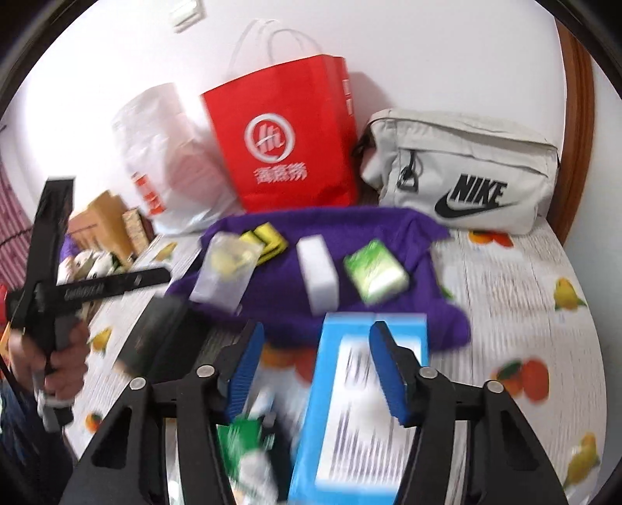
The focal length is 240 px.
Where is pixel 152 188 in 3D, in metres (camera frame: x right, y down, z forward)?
(-0.315, -0.146, 0.366)

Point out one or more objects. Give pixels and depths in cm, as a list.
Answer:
- blue box [349,408]: 14.2 cm

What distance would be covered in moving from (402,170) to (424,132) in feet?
0.227

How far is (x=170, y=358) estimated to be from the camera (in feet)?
0.696

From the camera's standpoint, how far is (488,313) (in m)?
0.224

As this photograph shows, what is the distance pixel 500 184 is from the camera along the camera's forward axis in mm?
256

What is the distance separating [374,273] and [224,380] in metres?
0.216

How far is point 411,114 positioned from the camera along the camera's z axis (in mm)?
271

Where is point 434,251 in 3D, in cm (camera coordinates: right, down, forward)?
(16.9, -1.8, 31.3)

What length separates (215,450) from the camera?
1.70 inches

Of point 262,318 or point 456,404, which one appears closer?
point 456,404

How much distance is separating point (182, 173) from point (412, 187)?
15.65 inches

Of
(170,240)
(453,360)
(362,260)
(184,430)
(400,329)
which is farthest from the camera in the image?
(170,240)

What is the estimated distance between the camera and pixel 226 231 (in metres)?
0.410

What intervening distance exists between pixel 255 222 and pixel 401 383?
1.223ft

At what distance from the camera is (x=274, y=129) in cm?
32.6

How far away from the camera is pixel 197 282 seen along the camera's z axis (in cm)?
31.1

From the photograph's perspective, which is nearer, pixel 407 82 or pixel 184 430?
pixel 184 430
